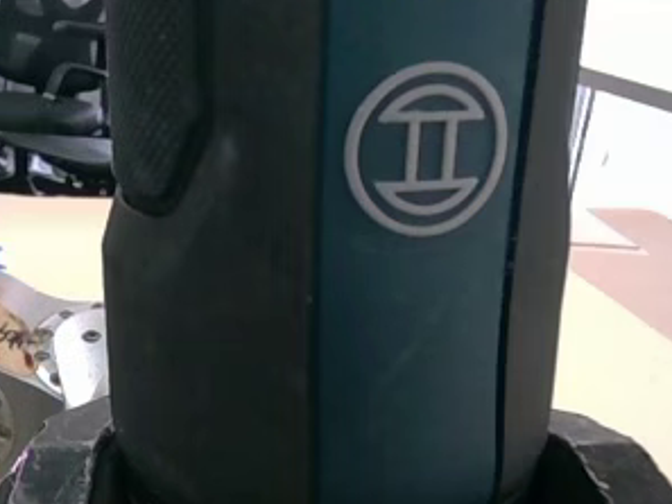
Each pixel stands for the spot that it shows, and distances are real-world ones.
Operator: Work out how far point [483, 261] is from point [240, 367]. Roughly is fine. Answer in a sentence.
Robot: As the crow flies, point [483, 261] to point [240, 367] is 2 centimeters.
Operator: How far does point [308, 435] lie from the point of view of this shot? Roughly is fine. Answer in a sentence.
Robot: The estimated depth of point [308, 435] from the camera is 6 centimeters.
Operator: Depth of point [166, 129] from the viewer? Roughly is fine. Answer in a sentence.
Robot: From where the picture was taken, point [166, 129] is about 6 centimeters away.
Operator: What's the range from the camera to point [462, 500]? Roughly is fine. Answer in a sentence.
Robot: In camera coordinates, point [462, 500] has a depth of 7 centimeters.
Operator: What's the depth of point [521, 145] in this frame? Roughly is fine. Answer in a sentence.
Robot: The distance between the lens and point [521, 145] is 6 centimeters.
